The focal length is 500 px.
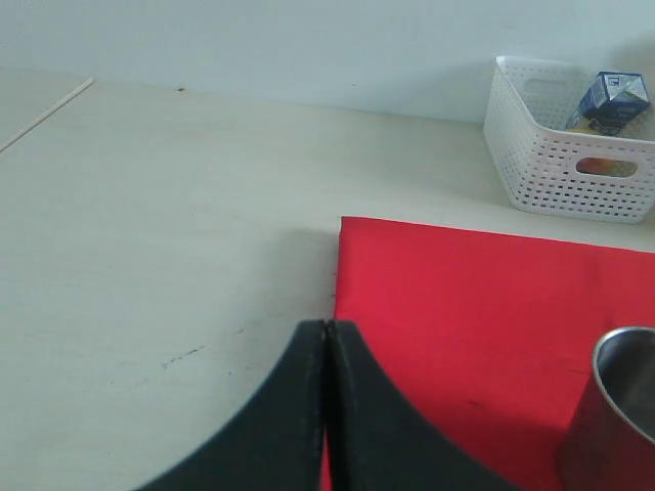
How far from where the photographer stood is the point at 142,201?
1.500 feet

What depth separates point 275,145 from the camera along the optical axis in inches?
22.29

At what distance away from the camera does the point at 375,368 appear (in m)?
0.092

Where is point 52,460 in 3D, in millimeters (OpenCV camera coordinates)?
(-140, 122, 260)

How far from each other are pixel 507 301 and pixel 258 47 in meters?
0.438

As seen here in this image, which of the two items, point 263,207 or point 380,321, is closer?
point 380,321

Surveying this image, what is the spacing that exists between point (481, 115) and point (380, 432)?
63.2 cm

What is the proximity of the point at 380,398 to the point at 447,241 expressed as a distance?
1.118 feet

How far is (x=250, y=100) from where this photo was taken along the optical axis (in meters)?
0.663

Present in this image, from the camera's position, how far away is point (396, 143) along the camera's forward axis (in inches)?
23.38

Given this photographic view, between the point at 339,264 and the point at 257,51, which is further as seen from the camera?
the point at 257,51

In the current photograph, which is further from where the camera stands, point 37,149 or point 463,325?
point 37,149

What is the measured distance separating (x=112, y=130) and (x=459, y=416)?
469 millimetres

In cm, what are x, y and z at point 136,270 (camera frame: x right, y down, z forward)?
(-14.3, 3.6, 38.2)

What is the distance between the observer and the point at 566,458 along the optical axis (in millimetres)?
255

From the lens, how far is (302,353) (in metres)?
0.097

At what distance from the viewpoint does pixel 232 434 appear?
7.1 centimetres

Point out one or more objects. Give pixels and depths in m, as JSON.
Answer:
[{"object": "cup", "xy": [614, 408], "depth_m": 0.216}, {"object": "white basket", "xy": [553, 163], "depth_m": 0.455}]
